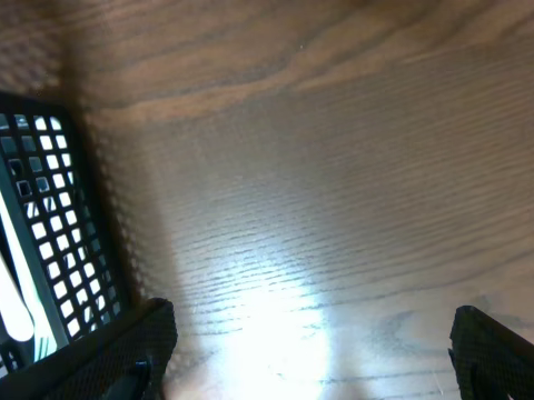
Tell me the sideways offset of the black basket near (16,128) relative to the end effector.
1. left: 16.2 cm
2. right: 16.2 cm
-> 1. left: 16.2 cm
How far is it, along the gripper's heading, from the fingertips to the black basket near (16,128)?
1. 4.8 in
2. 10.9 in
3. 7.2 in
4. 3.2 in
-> 1. 4.8 in
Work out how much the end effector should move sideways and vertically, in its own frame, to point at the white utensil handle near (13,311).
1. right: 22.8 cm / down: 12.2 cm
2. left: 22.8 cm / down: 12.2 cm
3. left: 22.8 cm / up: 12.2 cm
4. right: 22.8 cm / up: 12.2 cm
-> 2. left: 22.8 cm / down: 12.2 cm
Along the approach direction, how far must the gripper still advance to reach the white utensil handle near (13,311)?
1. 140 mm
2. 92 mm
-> 1. 140 mm
